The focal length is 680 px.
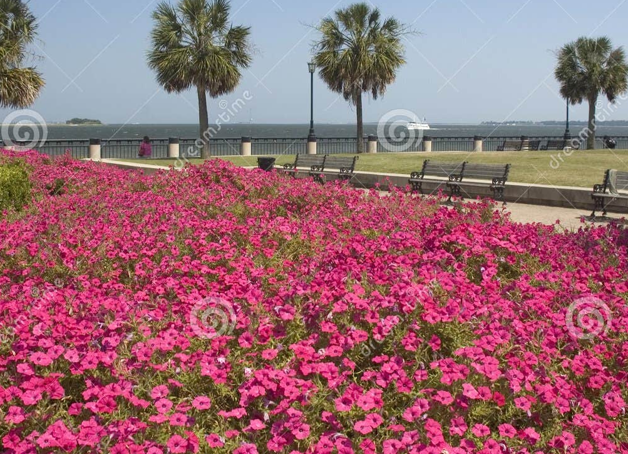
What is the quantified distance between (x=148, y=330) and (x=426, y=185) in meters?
13.6

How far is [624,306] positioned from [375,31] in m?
32.0

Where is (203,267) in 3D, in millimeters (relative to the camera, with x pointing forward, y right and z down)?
(4959, -815, 298)

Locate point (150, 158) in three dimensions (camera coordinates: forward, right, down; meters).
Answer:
(29.35, -7.09, -2.97)

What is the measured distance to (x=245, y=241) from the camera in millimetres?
6312

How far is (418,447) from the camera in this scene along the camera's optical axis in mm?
2608

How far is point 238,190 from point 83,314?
6.49m

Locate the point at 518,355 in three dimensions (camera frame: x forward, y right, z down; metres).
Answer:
(3.60, 1.09, 0.69)

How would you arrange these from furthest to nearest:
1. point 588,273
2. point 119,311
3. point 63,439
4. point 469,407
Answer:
point 588,273
point 119,311
point 469,407
point 63,439

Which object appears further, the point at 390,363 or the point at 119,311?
the point at 119,311

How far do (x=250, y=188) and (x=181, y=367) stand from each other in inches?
277

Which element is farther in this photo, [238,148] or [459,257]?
[238,148]

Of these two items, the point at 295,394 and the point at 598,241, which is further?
the point at 598,241

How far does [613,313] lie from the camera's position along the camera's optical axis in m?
4.36

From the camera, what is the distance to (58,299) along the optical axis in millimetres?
4194

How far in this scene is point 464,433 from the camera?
2.83m

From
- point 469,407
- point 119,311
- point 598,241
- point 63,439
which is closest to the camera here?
point 63,439

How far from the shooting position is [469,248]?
563 centimetres

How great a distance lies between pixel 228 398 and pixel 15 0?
26.4m

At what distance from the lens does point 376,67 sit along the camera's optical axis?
34066 millimetres

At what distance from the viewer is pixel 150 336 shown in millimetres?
3609

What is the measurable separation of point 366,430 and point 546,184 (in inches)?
590

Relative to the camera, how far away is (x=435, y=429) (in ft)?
8.83
